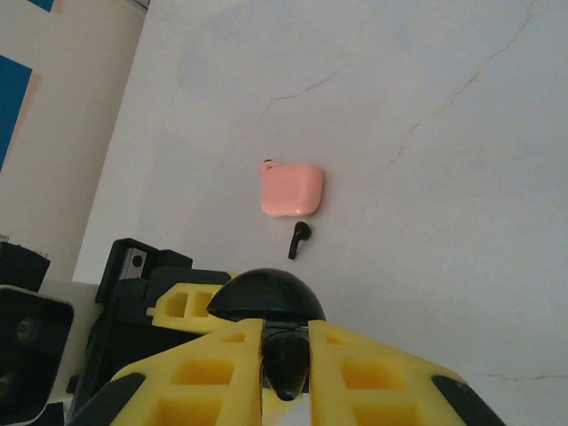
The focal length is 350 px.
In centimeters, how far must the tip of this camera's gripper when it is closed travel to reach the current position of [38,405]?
10.3

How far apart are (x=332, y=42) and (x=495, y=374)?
0.289m

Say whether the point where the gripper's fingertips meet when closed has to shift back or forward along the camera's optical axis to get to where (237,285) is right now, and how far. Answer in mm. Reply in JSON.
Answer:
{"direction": "forward", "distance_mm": 25}

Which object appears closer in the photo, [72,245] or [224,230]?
[224,230]

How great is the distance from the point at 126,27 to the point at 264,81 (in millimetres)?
504

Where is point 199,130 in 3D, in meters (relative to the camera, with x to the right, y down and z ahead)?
(-0.104, -0.103, 0.436)

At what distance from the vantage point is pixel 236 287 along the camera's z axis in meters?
0.119

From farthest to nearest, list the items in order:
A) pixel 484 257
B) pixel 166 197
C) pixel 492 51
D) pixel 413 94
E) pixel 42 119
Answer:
1. pixel 42 119
2. pixel 166 197
3. pixel 413 94
4. pixel 492 51
5. pixel 484 257

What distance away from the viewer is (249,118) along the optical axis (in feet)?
1.231

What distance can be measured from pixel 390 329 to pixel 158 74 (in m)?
0.525

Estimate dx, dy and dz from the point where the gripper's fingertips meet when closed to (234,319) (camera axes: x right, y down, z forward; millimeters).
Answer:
(-17, 2, 22)

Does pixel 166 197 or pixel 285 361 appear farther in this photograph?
pixel 166 197

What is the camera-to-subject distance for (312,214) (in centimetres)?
28.9

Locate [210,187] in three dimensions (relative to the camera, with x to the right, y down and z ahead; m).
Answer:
(-0.080, -0.028, 0.392)

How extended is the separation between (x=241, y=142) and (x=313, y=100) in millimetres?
95

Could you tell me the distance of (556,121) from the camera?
0.637 ft

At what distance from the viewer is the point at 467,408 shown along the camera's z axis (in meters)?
0.054

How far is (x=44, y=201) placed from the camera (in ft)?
2.015

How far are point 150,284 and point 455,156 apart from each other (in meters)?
0.198

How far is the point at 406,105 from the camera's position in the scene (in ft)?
0.845

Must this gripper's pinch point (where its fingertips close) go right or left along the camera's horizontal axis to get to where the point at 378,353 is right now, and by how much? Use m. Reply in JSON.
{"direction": "right", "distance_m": 0.018}

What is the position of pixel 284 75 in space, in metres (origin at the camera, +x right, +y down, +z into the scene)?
(0.002, -0.140, 0.354)

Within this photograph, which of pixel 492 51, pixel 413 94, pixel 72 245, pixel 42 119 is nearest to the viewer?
pixel 492 51

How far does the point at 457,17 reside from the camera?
0.811ft

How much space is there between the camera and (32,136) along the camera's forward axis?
1.951 feet

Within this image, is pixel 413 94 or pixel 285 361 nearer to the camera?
pixel 285 361

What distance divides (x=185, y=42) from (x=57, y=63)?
271 mm
